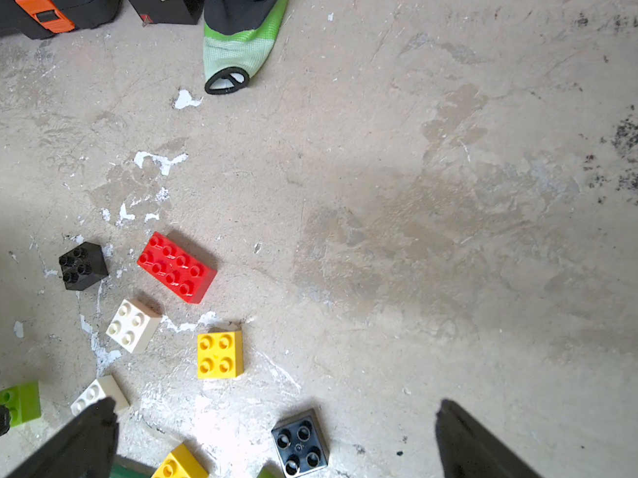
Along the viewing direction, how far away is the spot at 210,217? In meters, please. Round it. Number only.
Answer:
0.30
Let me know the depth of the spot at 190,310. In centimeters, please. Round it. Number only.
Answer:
28
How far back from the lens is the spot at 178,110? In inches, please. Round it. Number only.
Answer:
13
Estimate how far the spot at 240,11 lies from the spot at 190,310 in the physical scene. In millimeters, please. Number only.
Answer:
280
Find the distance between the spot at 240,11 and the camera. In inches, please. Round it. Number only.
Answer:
13
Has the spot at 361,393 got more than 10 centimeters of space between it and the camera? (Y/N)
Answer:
Y
